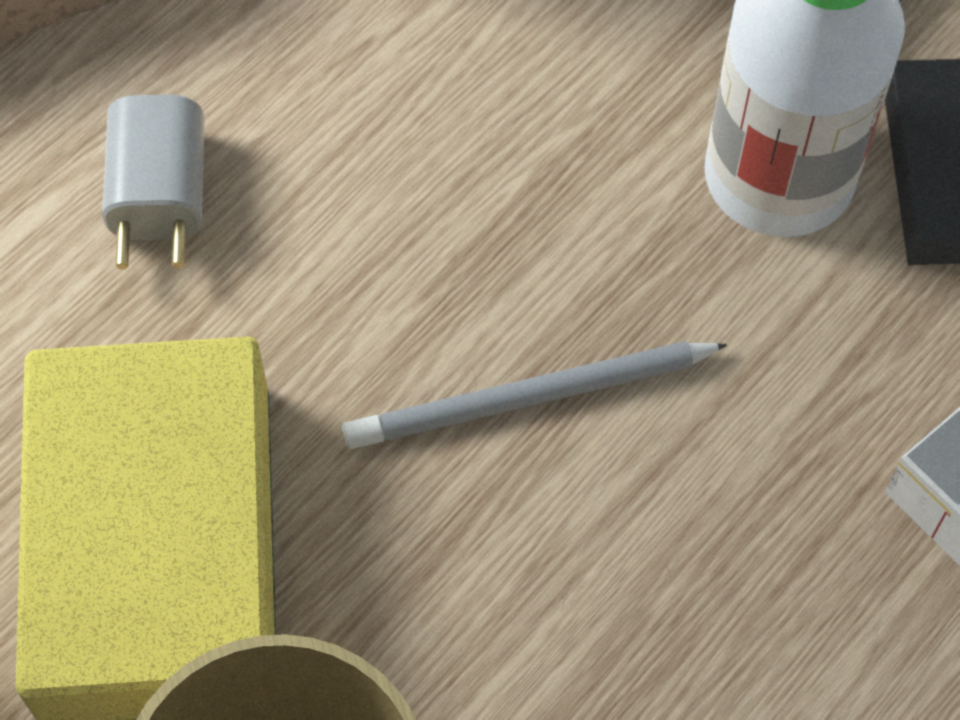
**Question:** how far apart the sponge at (140, 519) and the pen at (525, 393)
A) 3.8 inches
B) 2.7 inches
C) 5.3 inches
**Answer:** C

**Question:** Under 60 inches from the camera, the pen at (525, 393)?
A) Yes
B) No
**Answer:** A

**Question:** I'd like the distance from the camera to the spot at pixel (184, 591).
A) 59.6 inches
B) 24.6 inches
C) 92.8 inches
D) 38.3 inches
**Answer:** B

**Question:** Depth reading at the charger at (153, 172)?
A) 16.4 inches
B) 46.8 inches
C) 27.7 inches
**Answer:** C

**Question:** What's the depth to the sponge at (140, 519)?
A) 2.8 inches
B) 12.1 inches
C) 5.9 inches
D) 25.0 inches
**Answer:** D

**Question:** At what distance from the camera does the spot at pixel (701, 237) appear?
A) 14.3 inches
B) 28.5 inches
**Answer:** B

